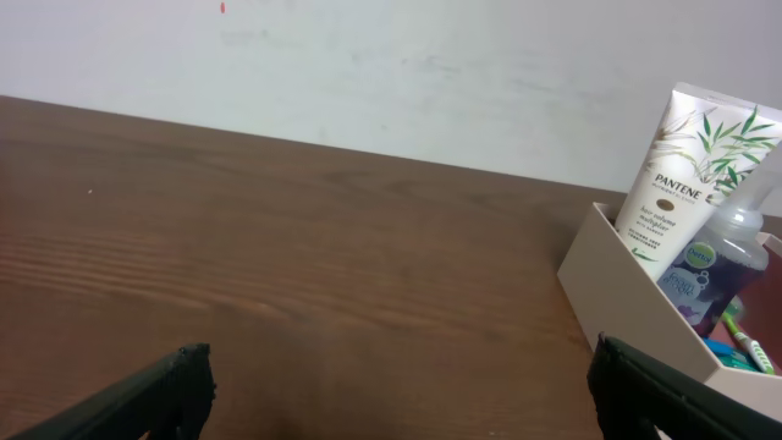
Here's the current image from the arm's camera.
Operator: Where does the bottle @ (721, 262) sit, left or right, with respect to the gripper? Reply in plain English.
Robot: It's right for the bottle @ (721, 262).
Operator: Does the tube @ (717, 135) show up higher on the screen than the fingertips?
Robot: Yes.
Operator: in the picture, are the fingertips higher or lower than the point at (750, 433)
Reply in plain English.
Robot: In the picture, the fingertips appear higher than the point at (750, 433).
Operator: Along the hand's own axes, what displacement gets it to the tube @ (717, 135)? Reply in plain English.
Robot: 23.2 centimeters to the right, 0.4 centimeters up and 21.0 centimeters forward from the fingertips.
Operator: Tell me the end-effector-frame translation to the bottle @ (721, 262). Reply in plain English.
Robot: In the end effector's own frame, reaching the bottle @ (721, 262) takes a move of 27.7 centimeters to the right, 10.5 centimeters down and 21.3 centimeters forward.
